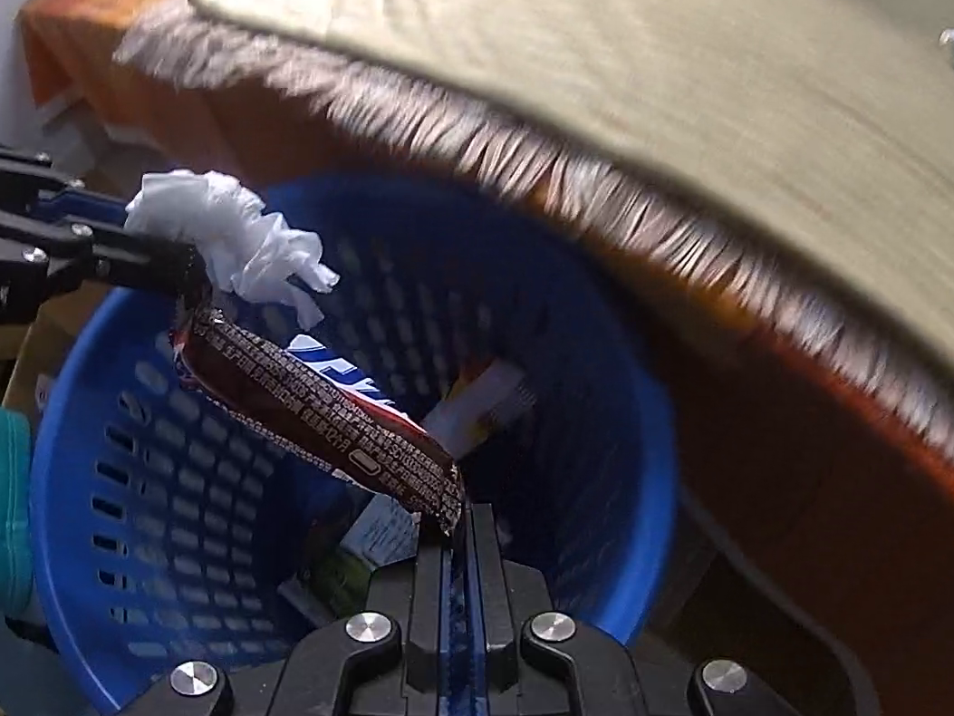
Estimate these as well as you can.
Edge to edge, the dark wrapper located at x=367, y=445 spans 0.6 inches.
